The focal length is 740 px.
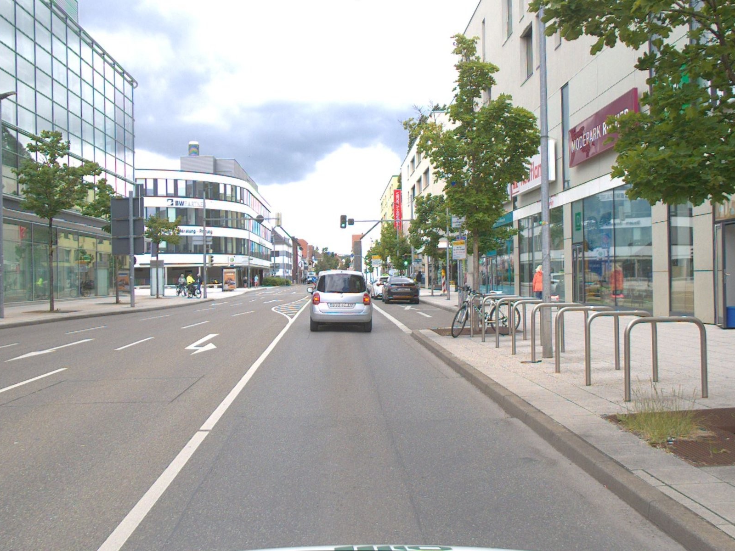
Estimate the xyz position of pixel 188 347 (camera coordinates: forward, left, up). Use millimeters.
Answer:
(15604, 3780, -1457)

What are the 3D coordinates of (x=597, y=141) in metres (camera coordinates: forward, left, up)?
(23.49, -7.25, 4.03)

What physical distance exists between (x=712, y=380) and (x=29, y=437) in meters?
7.03

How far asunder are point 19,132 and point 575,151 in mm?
27620

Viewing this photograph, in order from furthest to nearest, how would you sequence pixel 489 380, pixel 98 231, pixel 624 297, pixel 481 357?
pixel 98 231, pixel 624 297, pixel 481 357, pixel 489 380

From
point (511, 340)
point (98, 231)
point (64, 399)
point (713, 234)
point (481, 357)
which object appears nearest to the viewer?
point (64, 399)

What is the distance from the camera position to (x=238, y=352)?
46.5 feet

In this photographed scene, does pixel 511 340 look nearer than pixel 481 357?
No

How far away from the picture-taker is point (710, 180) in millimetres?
6266

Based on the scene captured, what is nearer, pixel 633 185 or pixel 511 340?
pixel 633 185

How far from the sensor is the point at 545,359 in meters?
12.0

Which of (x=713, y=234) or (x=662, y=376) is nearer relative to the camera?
(x=662, y=376)

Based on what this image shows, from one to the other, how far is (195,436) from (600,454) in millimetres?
3607

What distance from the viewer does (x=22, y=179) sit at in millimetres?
31601

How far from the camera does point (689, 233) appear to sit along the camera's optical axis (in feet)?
62.7

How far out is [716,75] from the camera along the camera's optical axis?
6938mm

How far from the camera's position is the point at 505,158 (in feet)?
56.0

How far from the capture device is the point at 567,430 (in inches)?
268

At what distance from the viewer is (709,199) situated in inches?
248

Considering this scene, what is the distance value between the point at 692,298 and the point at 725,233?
2.04 metres

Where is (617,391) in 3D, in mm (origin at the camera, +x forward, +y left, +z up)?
(8760, -2927, -1299)

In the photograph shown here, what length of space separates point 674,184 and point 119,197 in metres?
39.4

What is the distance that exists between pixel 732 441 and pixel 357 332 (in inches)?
540
